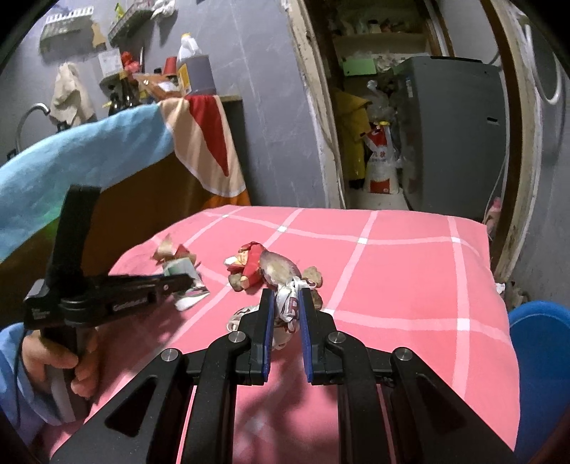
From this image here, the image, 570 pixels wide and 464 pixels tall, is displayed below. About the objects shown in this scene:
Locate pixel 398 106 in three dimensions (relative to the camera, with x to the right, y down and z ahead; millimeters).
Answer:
(692, -783, 1004)

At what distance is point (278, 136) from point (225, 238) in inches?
17.86

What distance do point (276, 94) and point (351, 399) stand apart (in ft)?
2.208

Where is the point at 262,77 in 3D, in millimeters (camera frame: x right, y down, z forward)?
(-59, -468, 516)

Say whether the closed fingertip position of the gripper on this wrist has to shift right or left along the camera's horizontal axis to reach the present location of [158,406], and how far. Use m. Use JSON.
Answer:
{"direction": "left", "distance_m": 0.037}

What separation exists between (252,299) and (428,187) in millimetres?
972

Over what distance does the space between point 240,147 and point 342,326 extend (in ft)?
2.192

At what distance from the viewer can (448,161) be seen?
2.336ft

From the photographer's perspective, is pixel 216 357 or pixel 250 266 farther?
pixel 250 266

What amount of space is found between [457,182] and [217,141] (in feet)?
3.253

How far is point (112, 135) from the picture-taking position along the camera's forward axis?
0.247 m

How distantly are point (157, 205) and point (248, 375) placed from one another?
15.92 inches

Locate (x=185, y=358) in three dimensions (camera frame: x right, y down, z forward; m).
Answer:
(-0.037, 0.046, 0.069)

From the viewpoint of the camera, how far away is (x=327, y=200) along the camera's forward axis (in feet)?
2.255

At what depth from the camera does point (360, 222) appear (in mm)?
265

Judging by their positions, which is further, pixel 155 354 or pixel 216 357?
pixel 155 354

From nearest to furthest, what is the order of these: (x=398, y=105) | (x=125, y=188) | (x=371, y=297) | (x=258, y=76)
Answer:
(x=371, y=297) → (x=125, y=188) → (x=258, y=76) → (x=398, y=105)

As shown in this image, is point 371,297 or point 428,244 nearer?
point 371,297

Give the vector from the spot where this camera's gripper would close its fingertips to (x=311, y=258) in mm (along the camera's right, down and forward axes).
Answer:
(29, -15, 99)

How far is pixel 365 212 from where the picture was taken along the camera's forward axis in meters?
0.283

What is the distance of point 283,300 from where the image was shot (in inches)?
4.67

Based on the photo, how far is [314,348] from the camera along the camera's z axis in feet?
0.235

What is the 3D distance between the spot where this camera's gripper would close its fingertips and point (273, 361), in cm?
4.9

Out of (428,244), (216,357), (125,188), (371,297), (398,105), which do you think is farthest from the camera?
(398,105)

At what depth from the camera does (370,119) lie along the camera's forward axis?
4.258 ft

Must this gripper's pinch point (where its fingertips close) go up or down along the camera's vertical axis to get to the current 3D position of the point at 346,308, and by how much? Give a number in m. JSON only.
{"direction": "down", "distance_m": 0.019}

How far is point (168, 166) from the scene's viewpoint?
15.09 inches
